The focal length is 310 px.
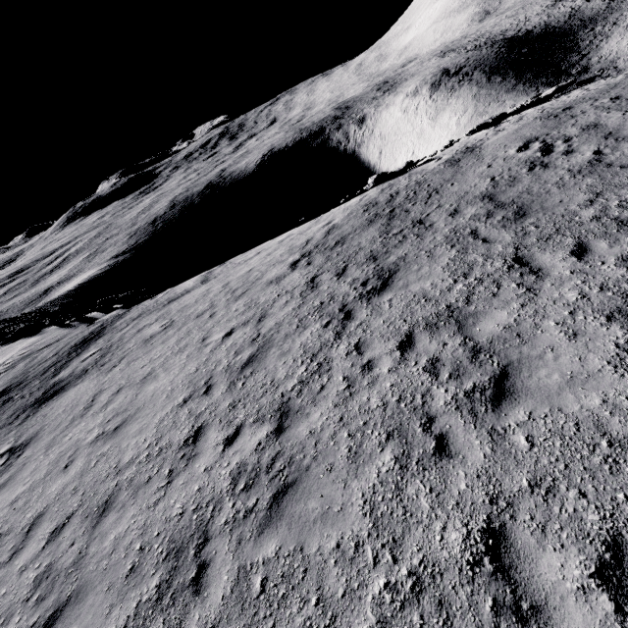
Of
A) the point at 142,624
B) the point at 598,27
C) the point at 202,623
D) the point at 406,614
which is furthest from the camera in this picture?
the point at 598,27

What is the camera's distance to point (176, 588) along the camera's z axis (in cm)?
469

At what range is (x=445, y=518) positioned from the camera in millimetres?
3998

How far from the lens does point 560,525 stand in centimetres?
352

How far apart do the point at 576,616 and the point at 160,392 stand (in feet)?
30.1

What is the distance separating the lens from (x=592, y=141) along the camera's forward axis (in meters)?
9.99

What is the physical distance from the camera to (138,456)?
728 cm

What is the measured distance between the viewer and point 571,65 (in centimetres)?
5384

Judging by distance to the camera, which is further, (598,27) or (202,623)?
(598,27)

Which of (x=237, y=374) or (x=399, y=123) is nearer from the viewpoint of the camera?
(x=237, y=374)

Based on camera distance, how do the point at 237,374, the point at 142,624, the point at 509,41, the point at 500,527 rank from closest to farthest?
the point at 500,527 < the point at 142,624 < the point at 237,374 < the point at 509,41

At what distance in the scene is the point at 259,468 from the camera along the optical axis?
570 centimetres

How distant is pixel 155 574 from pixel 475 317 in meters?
7.20

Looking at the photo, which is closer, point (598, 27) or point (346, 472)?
point (346, 472)

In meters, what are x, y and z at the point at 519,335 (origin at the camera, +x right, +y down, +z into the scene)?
(3.68, 0.38, 5.62)

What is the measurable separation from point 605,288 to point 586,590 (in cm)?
479

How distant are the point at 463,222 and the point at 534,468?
24.1 ft

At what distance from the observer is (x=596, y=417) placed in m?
4.17

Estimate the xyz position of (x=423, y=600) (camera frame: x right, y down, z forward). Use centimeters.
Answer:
(122, 320, 351)

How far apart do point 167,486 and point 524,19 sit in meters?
120

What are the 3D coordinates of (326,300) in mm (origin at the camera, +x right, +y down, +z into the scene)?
(358, -386, 9156)

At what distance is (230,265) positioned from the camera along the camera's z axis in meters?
16.1

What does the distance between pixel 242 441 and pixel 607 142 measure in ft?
43.8
